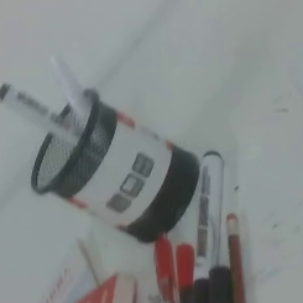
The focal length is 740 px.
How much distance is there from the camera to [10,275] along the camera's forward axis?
2.794 feet

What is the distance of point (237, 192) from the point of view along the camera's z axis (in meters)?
0.526

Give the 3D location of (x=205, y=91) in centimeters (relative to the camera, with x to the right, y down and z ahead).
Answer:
(4.6, -5.2, 65.5)

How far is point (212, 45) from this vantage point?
691 millimetres

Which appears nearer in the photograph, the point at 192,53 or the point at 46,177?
the point at 46,177

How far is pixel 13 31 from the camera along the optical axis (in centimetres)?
85.6

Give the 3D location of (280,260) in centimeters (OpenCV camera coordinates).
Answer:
(7.6, 6.5, 44.6)

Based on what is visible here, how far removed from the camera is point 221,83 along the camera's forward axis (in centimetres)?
63.4

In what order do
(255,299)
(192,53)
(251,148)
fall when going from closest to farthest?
(255,299) → (251,148) → (192,53)

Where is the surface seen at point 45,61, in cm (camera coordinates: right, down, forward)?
(-12.6, -10.7, 88.8)

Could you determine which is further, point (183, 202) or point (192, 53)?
point (192, 53)

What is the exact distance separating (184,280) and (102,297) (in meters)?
0.086

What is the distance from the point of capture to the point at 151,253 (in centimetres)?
58.2

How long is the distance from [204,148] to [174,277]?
117mm

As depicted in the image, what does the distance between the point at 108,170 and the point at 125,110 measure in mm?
264

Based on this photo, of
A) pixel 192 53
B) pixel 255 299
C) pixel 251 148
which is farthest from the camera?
pixel 192 53

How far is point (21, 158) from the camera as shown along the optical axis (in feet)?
3.249

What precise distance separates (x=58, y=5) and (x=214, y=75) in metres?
0.259

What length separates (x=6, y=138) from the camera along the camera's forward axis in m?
0.965

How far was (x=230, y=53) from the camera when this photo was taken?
2.135ft

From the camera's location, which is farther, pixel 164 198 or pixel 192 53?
pixel 192 53

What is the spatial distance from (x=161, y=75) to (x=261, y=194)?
0.292m

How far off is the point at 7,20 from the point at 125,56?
14.2 cm
